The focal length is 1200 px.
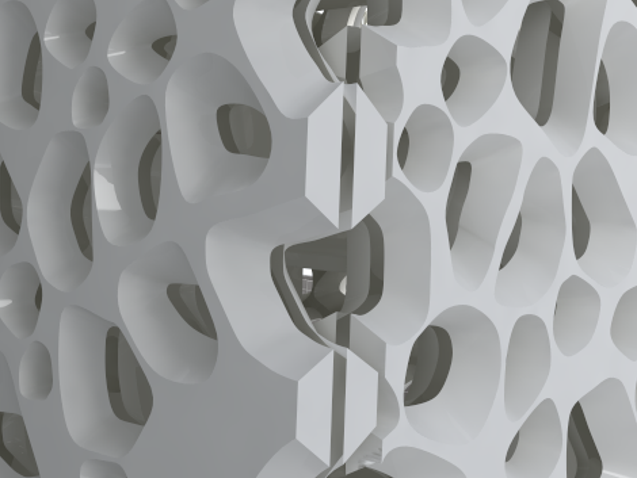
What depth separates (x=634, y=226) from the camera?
5.40ft

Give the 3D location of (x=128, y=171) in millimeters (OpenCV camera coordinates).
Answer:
(-229, -81, 1432)

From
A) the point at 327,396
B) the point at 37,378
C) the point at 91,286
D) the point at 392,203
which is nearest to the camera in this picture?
the point at 327,396

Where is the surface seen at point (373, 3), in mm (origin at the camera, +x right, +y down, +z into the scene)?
(63, -273, 1397)

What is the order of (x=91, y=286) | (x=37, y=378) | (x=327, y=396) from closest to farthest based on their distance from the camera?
(x=327, y=396), (x=91, y=286), (x=37, y=378)

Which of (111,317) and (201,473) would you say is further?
(111,317)

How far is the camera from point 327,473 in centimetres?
133

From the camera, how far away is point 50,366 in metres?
1.55

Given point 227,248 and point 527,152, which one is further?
point 527,152

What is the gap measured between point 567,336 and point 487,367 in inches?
7.4

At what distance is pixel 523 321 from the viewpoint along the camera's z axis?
1504 mm

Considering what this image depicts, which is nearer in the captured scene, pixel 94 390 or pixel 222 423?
pixel 222 423

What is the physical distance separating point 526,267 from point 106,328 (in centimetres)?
52

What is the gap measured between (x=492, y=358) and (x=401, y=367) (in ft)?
0.58

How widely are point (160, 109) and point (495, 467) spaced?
566 millimetres

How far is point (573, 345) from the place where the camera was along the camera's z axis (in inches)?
61.7

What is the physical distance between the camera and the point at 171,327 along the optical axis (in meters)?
1.38

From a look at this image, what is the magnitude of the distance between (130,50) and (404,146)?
0.35 meters

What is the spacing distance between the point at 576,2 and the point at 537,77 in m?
0.11

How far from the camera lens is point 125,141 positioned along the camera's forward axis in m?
1.41

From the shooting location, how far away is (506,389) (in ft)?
4.96

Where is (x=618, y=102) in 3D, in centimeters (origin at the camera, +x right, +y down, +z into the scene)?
(40, -19, 168)

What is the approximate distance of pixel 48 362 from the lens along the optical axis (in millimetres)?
1542
